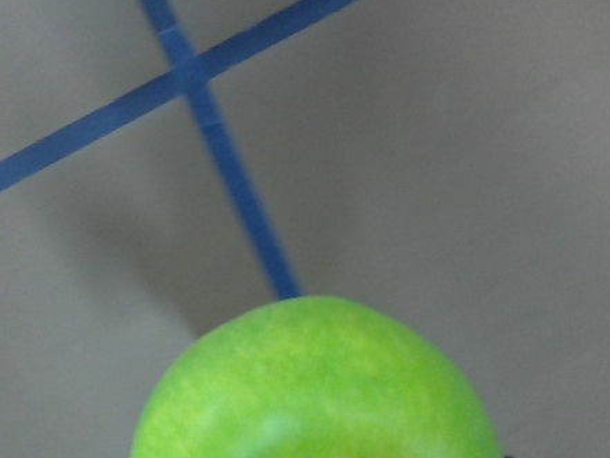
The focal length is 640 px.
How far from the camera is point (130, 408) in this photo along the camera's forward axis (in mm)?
242

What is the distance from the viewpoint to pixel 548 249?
26.0 cm

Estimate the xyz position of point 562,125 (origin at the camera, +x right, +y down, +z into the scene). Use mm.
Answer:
(99, -40, 257)

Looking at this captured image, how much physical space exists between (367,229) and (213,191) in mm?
61

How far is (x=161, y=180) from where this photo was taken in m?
0.24

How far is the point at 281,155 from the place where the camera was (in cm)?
24.3

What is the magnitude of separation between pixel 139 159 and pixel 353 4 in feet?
0.32

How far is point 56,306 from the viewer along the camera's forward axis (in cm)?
23.5

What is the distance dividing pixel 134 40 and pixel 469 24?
0.409ft

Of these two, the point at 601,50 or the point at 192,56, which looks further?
the point at 601,50

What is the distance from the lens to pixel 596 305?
10.41 inches

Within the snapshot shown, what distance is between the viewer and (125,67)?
0.23 m

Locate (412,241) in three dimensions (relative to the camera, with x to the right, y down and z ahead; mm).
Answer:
(42, 5, 253)

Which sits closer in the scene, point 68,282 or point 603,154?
point 68,282

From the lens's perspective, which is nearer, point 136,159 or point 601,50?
point 136,159

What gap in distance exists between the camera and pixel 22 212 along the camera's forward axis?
0.23 metres

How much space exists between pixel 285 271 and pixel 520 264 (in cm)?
9.3

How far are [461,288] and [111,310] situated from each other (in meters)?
0.14

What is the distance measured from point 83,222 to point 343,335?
0.441 ft

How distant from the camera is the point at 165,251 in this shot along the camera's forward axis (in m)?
0.24

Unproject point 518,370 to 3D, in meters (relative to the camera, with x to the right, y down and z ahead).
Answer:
(0.085, 0.057, 0.262)
